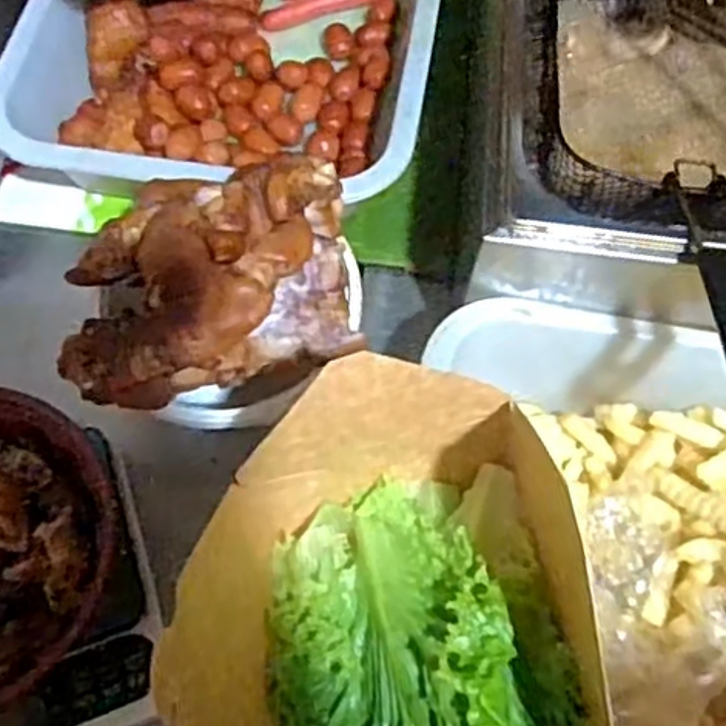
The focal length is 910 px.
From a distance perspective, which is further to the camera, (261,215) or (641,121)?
(641,121)

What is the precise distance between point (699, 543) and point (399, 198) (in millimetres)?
322

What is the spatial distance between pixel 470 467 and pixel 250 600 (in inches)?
5.26

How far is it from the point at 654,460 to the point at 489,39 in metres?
0.33

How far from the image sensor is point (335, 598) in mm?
469

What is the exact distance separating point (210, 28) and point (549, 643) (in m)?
0.56

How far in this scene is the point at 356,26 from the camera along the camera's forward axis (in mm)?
757

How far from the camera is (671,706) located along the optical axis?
19.83 inches

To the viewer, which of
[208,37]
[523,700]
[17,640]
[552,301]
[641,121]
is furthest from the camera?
[208,37]

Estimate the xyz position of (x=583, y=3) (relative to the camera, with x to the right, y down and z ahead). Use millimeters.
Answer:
(174, -283, 685)

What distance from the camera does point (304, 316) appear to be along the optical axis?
0.54m

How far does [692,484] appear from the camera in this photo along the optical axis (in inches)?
22.57

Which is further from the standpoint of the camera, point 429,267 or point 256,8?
point 256,8

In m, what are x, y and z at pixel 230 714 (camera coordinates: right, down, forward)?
(-0.055, 0.144, 0.399)

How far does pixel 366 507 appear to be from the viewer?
19.26 inches

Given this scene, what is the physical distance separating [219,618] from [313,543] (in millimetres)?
83

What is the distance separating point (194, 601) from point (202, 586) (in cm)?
1.1

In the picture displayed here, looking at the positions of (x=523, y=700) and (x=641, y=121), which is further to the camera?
(x=641, y=121)

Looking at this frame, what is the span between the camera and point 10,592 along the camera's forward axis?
1.691 ft

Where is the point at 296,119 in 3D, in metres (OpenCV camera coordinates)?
(-0.054, -0.198, 0.715)

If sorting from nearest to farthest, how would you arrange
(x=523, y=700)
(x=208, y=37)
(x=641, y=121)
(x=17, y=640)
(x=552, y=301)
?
1. (x=523, y=700)
2. (x=17, y=640)
3. (x=552, y=301)
4. (x=641, y=121)
5. (x=208, y=37)

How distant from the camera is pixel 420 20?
2.122 ft

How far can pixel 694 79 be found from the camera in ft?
2.18
